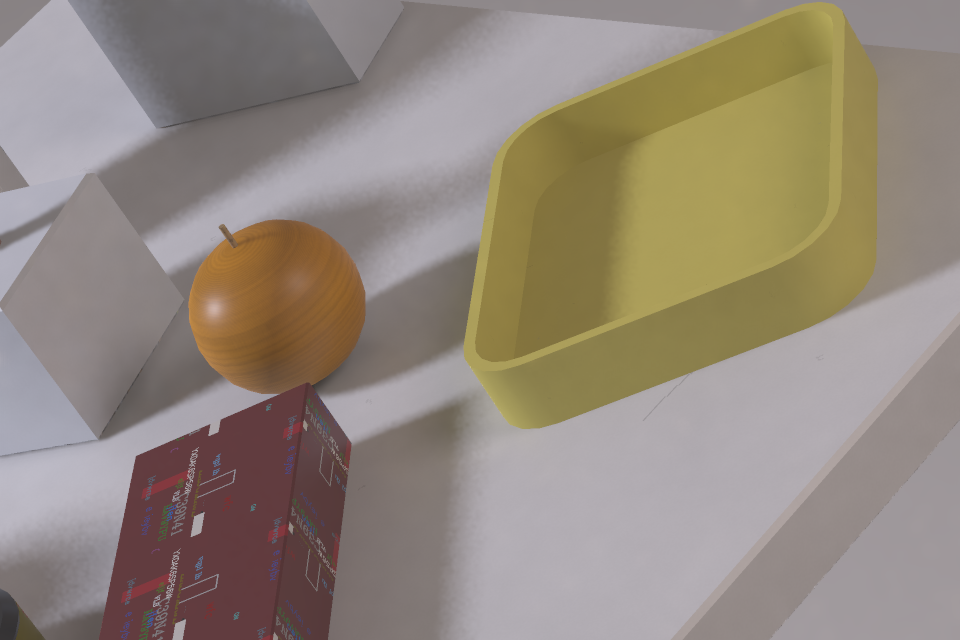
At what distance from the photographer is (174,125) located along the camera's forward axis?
1.638 m

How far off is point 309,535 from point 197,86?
0.389 meters

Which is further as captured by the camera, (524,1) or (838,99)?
(524,1)

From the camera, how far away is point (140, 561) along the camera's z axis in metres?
1.291

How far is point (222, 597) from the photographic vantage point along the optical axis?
1.245m

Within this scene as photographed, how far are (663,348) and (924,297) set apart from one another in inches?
3.69

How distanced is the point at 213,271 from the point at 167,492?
96mm

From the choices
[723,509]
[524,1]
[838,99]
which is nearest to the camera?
[723,509]

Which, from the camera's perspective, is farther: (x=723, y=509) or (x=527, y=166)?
(x=527, y=166)

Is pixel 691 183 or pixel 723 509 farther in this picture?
pixel 691 183

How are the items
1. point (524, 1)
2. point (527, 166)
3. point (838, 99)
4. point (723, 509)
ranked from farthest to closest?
point (524, 1) → point (527, 166) → point (838, 99) → point (723, 509)

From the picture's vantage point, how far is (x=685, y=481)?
1218 mm

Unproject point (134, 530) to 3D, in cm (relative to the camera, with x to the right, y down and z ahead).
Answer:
(-12.4, 7.5, 131.0)

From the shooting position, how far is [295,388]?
133.0cm

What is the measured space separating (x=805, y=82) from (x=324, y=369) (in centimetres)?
21.1

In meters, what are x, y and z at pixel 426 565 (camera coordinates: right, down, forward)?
(-0.018, 0.085, 1.258)

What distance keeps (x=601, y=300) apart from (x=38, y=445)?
0.866 ft

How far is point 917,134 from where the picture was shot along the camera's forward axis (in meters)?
1.312

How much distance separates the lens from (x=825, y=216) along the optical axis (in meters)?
1.245

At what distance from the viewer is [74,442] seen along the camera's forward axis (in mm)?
1452

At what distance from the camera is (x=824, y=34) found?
136.7 cm

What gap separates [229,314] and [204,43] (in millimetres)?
263

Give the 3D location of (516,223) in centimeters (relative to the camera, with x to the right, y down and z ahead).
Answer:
(1.4, -3.6, 138.2)
